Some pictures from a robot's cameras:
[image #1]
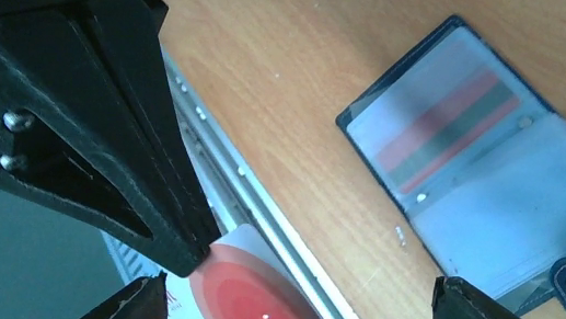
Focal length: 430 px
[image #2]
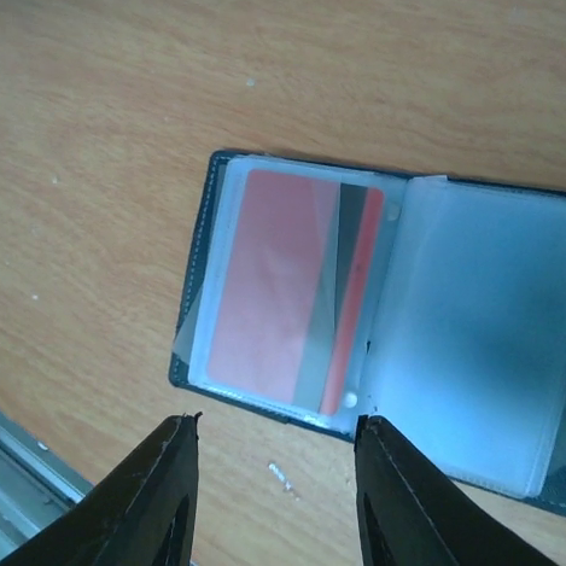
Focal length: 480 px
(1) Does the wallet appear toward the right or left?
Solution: right
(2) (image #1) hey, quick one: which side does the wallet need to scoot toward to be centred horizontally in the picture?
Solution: left
